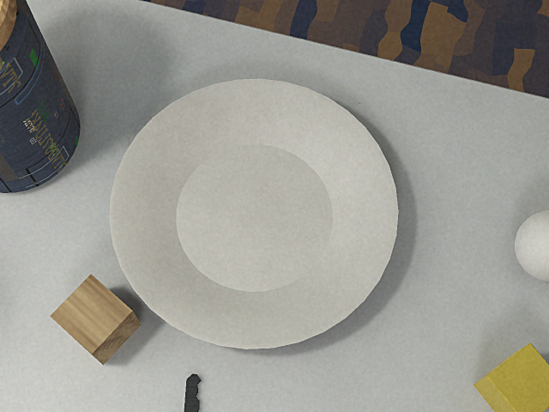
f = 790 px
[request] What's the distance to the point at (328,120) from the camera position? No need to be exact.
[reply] approximately 0.47 metres
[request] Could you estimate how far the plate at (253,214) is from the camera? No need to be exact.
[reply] approximately 0.46 metres
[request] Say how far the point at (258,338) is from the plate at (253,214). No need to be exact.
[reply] approximately 0.08 metres
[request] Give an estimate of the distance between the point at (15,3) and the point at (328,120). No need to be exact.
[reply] approximately 0.19 metres
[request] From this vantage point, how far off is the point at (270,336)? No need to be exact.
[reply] approximately 0.42 metres
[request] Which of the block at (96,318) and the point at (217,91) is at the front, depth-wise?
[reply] the block at (96,318)
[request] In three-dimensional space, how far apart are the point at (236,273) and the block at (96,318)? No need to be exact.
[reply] approximately 0.08 metres
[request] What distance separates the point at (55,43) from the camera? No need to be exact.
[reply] approximately 0.50 metres
